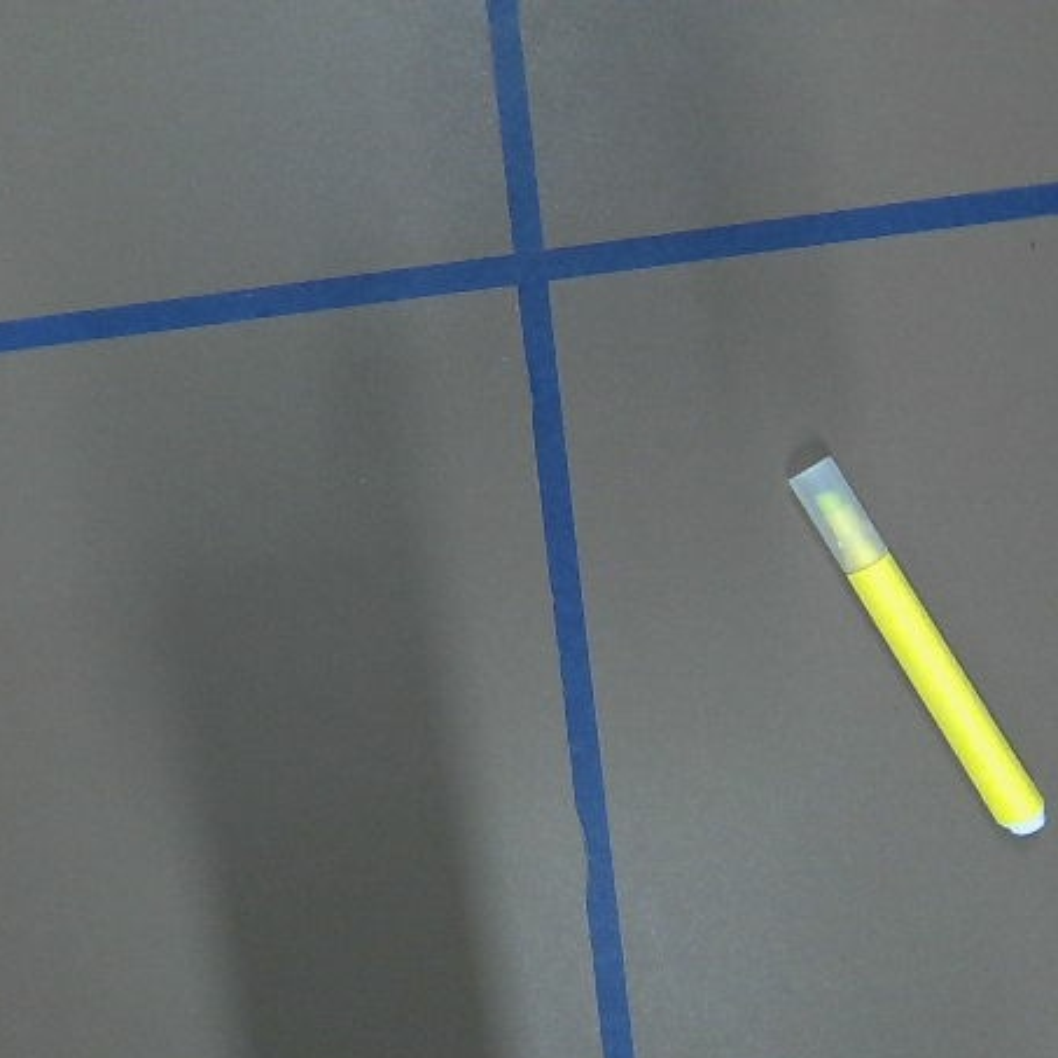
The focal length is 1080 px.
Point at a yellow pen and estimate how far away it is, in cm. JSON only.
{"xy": [998, 776], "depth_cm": 34.2}
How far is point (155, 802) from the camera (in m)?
0.366
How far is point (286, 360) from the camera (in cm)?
35.9
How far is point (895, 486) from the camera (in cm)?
35.0
